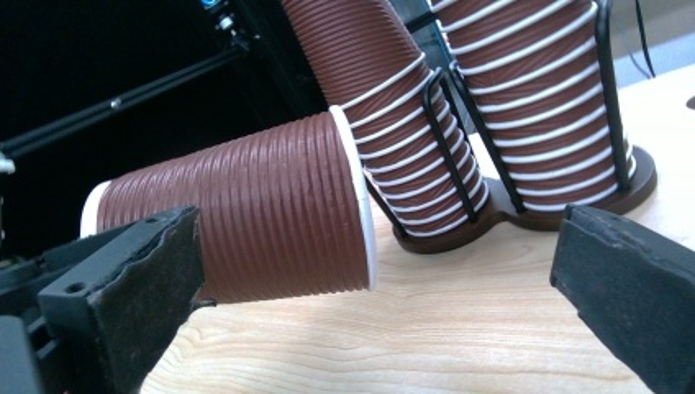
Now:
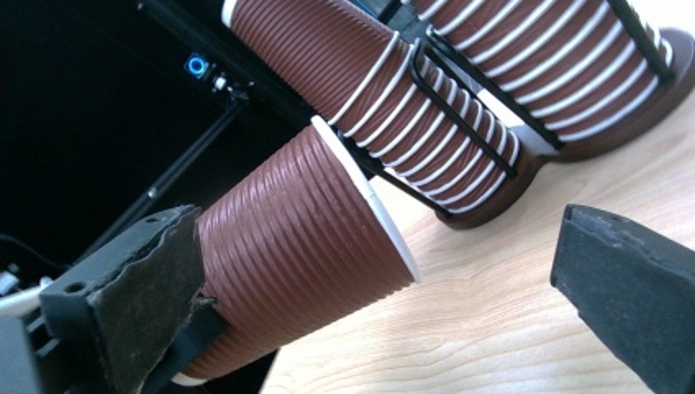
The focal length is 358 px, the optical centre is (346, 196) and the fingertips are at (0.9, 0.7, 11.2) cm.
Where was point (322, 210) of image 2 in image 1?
[314, 194]
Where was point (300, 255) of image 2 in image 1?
[279, 227]
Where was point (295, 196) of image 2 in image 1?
[294, 171]
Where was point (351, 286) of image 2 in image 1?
[313, 272]
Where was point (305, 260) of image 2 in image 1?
[281, 233]
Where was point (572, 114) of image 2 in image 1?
[542, 187]
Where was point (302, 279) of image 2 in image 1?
[271, 250]
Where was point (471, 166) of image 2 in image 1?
[441, 199]
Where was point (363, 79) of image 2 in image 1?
[379, 84]
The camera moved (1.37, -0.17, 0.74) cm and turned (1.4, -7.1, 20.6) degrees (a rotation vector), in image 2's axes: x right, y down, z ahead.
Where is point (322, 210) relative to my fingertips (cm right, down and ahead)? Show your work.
Match in image 1: (314, 194)
Lens distortion: small
With the camera's turn undone = (314, 194) rotated by (-1.4, 7.1, -20.6) degrees = (360, 206)
Parallax in x = 360 - 322 = 38 px
Pixels from centre = 360 - 346 = 14 px
Depth = (focal length * move right - pixels from centre * move ahead) / parallax = (358 * 1.37 - 14 * 0.74) / 38 = (490.46 - 10.36) / 38 = 480.1 / 38 = 12.6 cm
Right of the camera = (x - centre x) * depth / focal length = (322 - 346) * 12.6 / 358 = -0.8 cm
Down from the camera = (y - centre y) * depth / focal length = (210 - 196) * 12.6 / 358 = 0.5 cm
From the fingertips = (right, down, depth) - fingertips = (-0.8, 0.5, 12.6) - (0.9, 0.7, 11.2) = (-1.7, -0.2, 1.4) cm
Between the fingers? maybe
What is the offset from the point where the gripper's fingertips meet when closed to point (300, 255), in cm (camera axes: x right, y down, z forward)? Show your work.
Match in image 1: (279, 227)
Lens distortion: small
With the camera's turn undone = (279, 227) rotated by (-1.4, 7.1, -20.6) degrees = (340, 249)
Parallax in x = 340 - 300 = 40 px
Pixels from centre = 340 - 346 = -6 px
Depth = (focal length * move right - pixels from centre * move ahead) / parallax = (358 * 1.37 - (-6) * 0.74) / 40 = (490.46 - (-4.44)) / 40 = 494.9 / 40 = 12.4 cm
Right of the camera = (x - centre x) * depth / focal length = (300 - 346) * 12.4 / 358 = -1.6 cm
Down from the camera = (y - centre y) * depth / focal length = (255 - 196) * 12.4 / 358 = 2.0 cm
From the fingertips = (right, down, depth) - fingertips = (-1.6, 2.0, 12.4) - (0.9, 0.7, 11.2) = (-2.5, 1.3, 1.2) cm
Between the fingers? maybe
